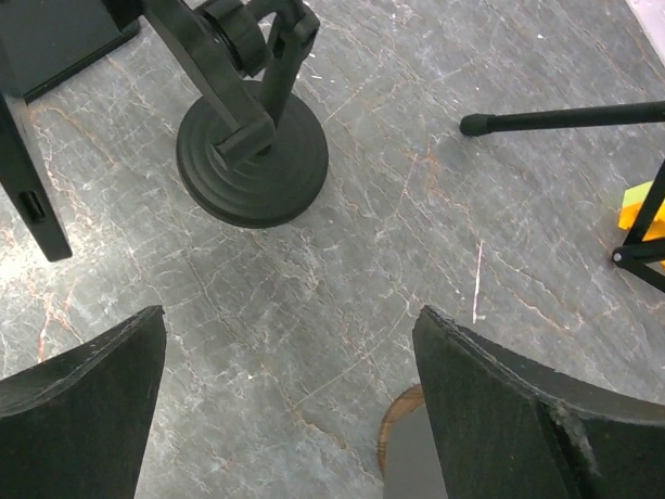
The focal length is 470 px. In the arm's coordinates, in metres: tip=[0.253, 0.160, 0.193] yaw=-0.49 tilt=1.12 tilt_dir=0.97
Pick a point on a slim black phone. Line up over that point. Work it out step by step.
Slim black phone: at (59, 33)
Going straight down, the gripper lands at: (230, 342)
Offset right in the picture ≈ -0.131 m
Offset up in the picture ≈ 0.216 m
Picture right, in the arm's axes = (cos(yaw), sin(yaw)) = (cos(-0.49), sin(-0.49)) = (0.882, -0.471)
Picture up, in the arm's axes = (-sin(yaw), cos(yaw)) = (0.471, 0.882)
Move = offset right × picture right + offset up × picture up = -0.131 × (0.882, -0.471) + 0.216 × (0.471, 0.882) = (-0.014, 0.252) m
Target = tip + move = (0.253, 0.160) + (-0.014, 0.252) = (0.239, 0.412) m
Distance to move = √((-0.014)² + 0.252²) = 0.252 m
Lined up already (within 0.02 m)? 0.252 ≥ 0.02, so no
